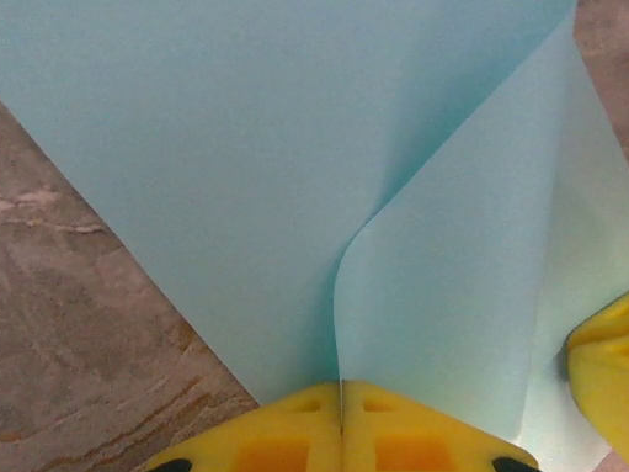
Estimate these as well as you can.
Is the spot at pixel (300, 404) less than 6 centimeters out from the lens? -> no
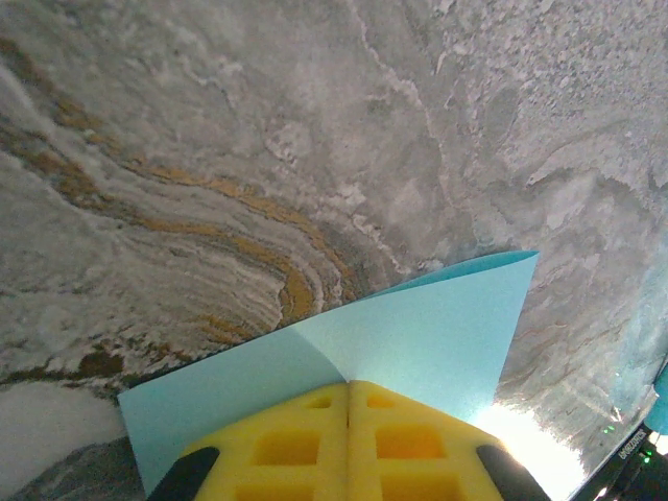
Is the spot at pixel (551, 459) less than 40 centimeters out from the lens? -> yes
